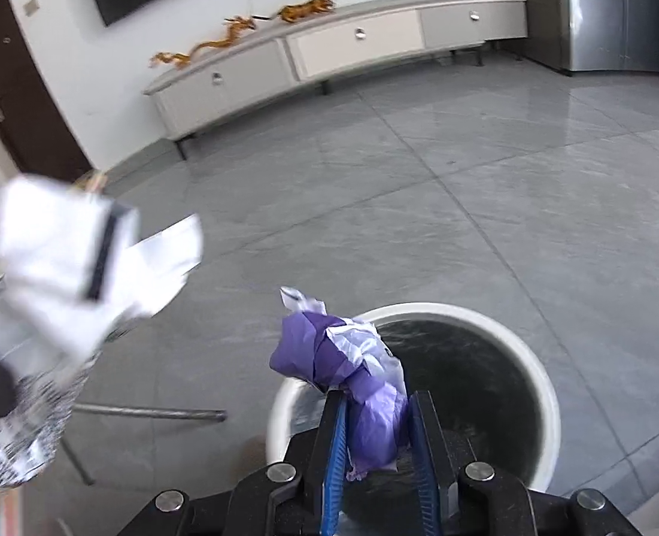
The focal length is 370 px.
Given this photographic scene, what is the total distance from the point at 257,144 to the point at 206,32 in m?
0.703

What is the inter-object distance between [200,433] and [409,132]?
41.94 inches

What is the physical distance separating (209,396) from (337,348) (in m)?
0.641

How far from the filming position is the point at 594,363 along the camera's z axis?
0.485 metres

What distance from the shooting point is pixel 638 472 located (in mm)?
337

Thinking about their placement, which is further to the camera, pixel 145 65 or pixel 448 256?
pixel 145 65

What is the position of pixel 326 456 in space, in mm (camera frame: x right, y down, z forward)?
(-2, 45, 81)

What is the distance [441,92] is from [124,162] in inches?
65.86

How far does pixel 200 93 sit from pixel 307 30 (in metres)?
0.518

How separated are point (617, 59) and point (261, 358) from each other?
2.024m

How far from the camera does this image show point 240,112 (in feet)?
5.622

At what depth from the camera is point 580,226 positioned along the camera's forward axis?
2.272 ft

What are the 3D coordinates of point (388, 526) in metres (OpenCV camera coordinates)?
(0.055, 0.272, 0.318)

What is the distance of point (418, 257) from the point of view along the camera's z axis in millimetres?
759

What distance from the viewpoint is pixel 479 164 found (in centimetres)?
94.2

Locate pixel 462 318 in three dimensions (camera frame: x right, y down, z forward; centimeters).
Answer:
(12.4, 4.6, 32.8)

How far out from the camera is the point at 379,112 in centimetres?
134.4

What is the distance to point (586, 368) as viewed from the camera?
1.592ft

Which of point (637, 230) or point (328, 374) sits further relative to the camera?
point (637, 230)

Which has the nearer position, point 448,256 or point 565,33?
point 448,256

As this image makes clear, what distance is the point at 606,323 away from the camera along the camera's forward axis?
52.5 cm

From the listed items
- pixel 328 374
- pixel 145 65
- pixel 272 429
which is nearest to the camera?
pixel 328 374

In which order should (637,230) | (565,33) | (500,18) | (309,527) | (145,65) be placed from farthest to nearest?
(145,65)
(500,18)
(565,33)
(637,230)
(309,527)
